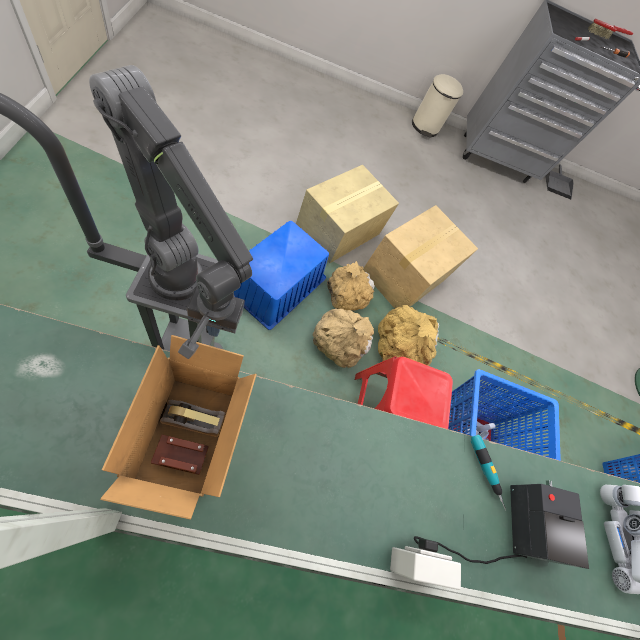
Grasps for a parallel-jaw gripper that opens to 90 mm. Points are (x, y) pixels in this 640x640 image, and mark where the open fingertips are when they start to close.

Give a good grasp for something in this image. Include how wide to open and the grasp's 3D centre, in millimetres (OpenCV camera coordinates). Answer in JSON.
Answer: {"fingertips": [[430, 587], [431, 546]], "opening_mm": 83, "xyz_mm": [264, 588, 884]}

